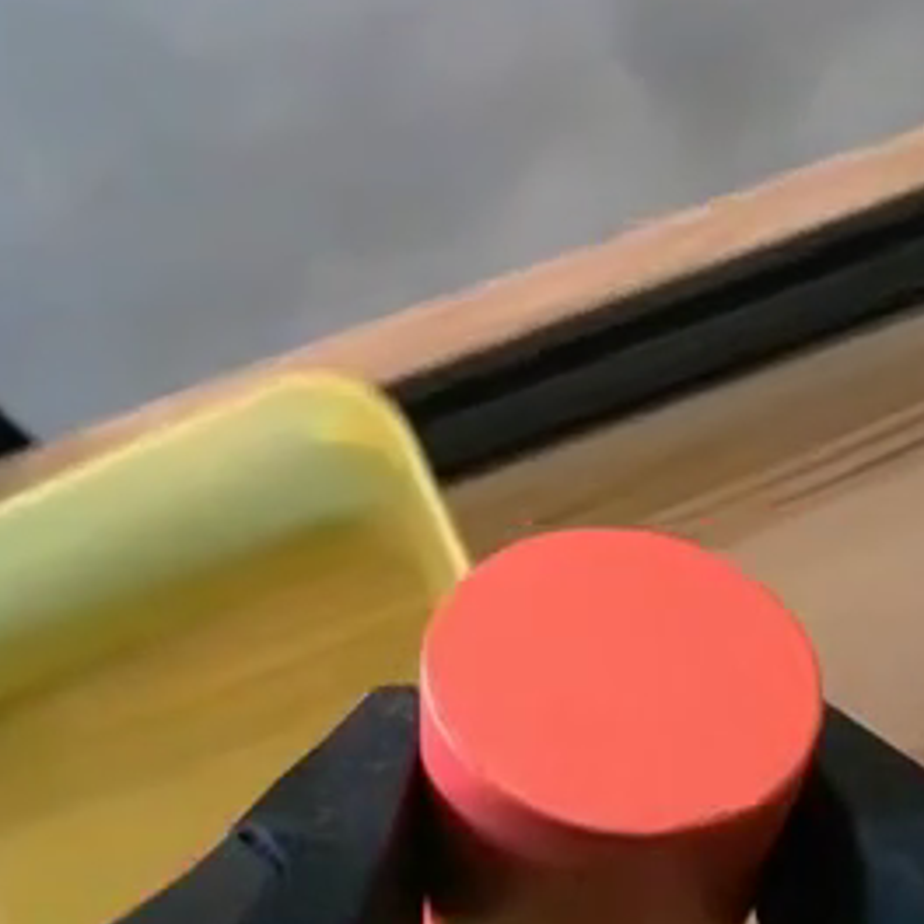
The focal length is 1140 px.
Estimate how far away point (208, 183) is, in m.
1.29
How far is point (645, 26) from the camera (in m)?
1.31
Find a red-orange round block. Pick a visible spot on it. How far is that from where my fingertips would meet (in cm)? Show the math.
Where the fingertips would meet: pixel (589, 748), depth ≈ 11.0 cm
Red-orange round block: pixel (621, 663), depth ≈ 8.7 cm
Ahead = object depth − fingertip depth = 8.7 − 11.0 = -2.3 cm
Right of the fingertips ≈ 0.0 cm
Down from the fingertips ≈ -1.0 cm
Total distance = √(ahead² + right² + down²) = √((-2.3)² + 0.0² + (-1.0)²) = 2.5 cm
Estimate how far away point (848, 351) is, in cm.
25.4
